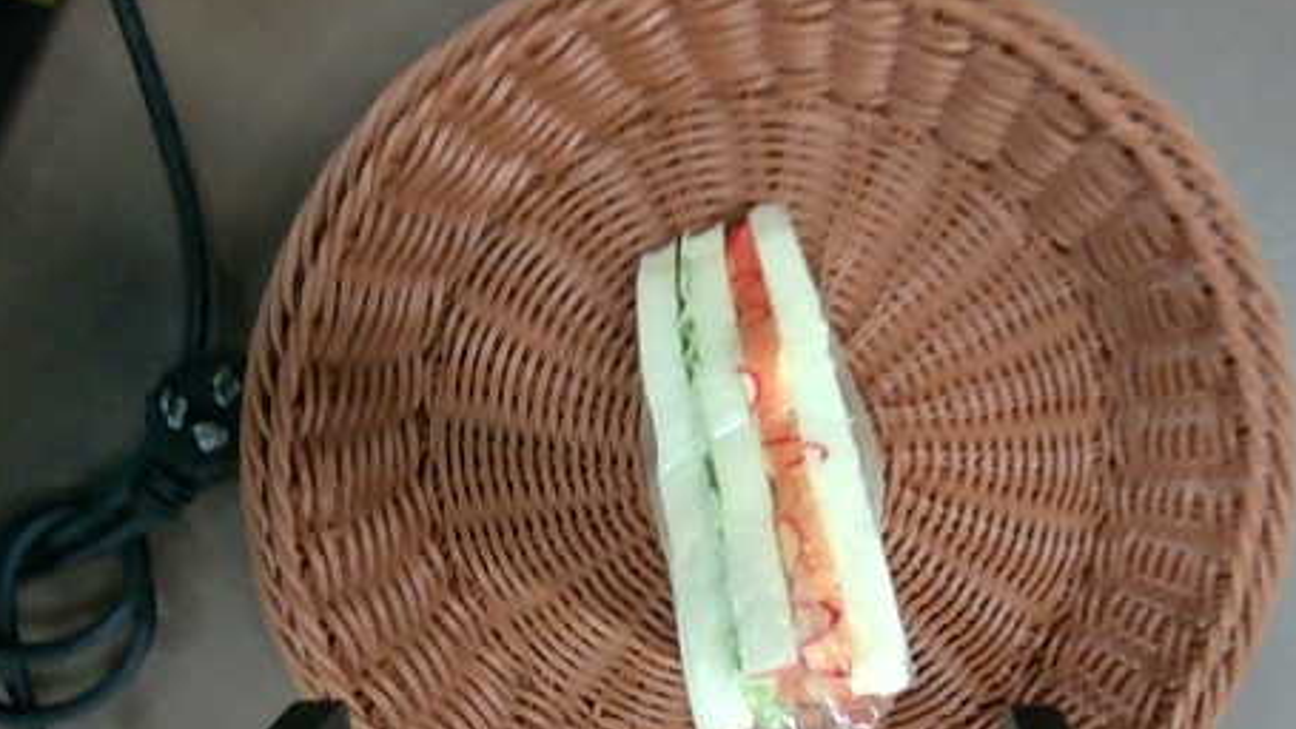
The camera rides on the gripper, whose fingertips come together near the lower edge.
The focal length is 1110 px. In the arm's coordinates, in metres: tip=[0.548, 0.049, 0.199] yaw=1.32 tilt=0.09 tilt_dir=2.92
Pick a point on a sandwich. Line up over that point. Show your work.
Sandwich: pixel (767, 485)
Where the gripper would land: (713, 564)
Gap right in the image ~ 0.013 m
Gap up in the image ~ 0.016 m
Image right, in the arm's axes = (cos(yaw), sin(yaw)) = (cos(1.32), sin(1.32)) = (0.248, 0.969)
Image up, in the arm's axes = (-sin(yaw), cos(yaw)) = (-0.969, 0.248)
Move = gap right * image right + gap up * image up = 0.013 * (0.248, 0.969) + 0.016 * (-0.969, 0.248) = (-0.012, 0.017) m
Goal = tip + move = (0.548, 0.049) + (-0.012, 0.017) = (0.536, 0.066) m
Distance to move = sqrt((-0.012)**2 + 0.017**2) = 0.021 m
Lined up before the move (within 0.02 m)? 0.021 >= 0.02, so no
